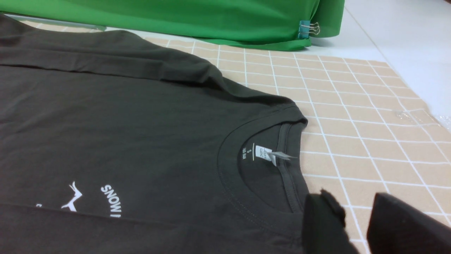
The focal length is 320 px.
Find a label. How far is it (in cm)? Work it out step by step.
Position in the image: (262, 151)
Endpoints: (255, 149), (275, 158)
Size in pixels = sqrt((275 - 255)**2 + (158 - 149)**2) = 22 px
True size ~ 2.6 cm
Depth = focal length * true size / size in pixels = 320 * 2.6 / 22 = 37.8 cm
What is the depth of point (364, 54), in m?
0.65
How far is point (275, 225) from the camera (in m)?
0.28
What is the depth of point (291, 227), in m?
0.28
